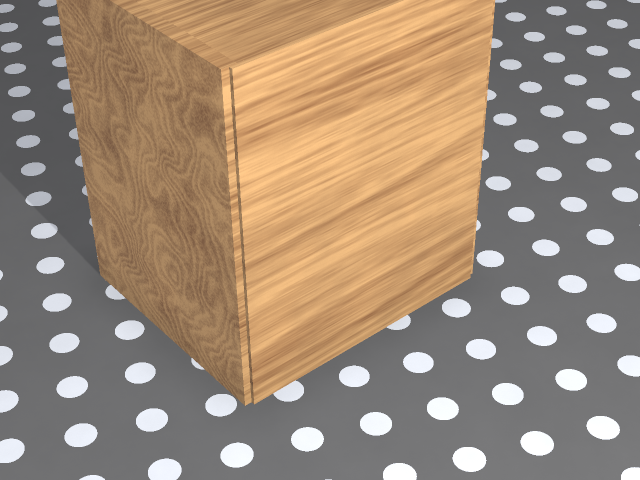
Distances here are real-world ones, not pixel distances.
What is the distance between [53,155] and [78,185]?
2.59 inches

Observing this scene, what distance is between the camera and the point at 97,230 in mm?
1024

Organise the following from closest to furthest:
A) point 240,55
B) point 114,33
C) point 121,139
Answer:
1. point 240,55
2. point 114,33
3. point 121,139

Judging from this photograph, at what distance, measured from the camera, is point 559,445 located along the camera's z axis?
0.891 meters

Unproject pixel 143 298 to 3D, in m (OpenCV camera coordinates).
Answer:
(-0.150, 0.050, 1.004)

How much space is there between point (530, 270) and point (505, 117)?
265mm

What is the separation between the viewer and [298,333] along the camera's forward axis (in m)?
0.924

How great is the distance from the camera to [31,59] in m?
1.389

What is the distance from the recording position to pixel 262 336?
896mm

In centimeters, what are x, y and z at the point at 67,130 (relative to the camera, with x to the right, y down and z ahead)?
(-27.0, -11.7, 126.1)

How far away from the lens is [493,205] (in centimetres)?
114.1

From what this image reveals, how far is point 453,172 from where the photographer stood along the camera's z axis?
3.150ft

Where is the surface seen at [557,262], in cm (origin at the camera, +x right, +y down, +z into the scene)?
(21.5, 2.0, 106.9)

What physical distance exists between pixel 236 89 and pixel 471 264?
366mm

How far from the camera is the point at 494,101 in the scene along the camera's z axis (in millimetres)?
1298

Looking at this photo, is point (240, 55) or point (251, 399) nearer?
point (240, 55)

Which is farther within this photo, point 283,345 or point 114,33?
point 283,345

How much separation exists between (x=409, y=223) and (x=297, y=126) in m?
0.177

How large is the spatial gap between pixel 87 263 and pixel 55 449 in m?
0.229

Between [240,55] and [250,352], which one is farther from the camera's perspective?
[250,352]

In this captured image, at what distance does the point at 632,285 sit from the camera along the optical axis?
1.041 meters

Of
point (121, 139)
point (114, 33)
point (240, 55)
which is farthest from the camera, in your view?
point (121, 139)

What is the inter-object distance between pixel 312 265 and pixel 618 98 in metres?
0.553
